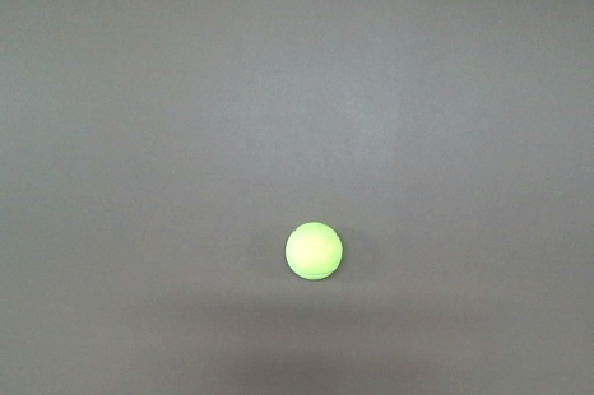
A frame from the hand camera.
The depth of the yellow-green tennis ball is 0.56 metres.
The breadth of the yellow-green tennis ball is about 0.06 metres.
